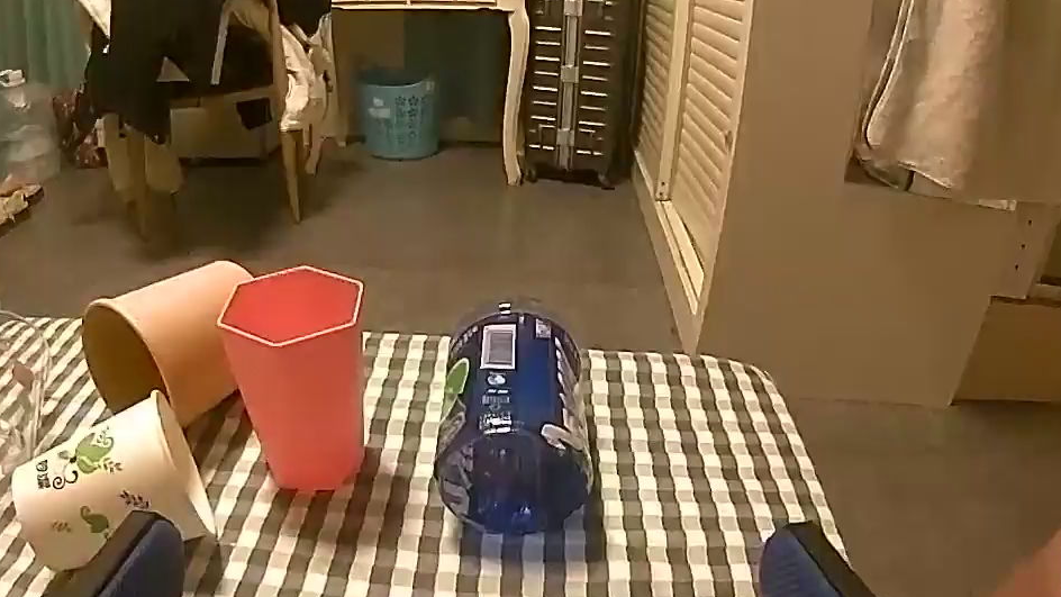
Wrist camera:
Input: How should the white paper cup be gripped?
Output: Gently, to avoid crushing it
Input: Hey, how wide's the blue plastic cup at column 516, row 422? I need it in inches. Leave out the unit.
Output: 2.4
Input: Need the blue plastic cup at column 516, row 422's length. I need it in inches. Leave out the unit.
Output: 4.4
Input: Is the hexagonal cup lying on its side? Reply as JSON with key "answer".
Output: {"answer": "no"}
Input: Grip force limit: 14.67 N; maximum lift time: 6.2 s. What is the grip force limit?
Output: The grip force limit is 14.67 N.
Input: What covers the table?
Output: The table is covered with a checkered cloth.
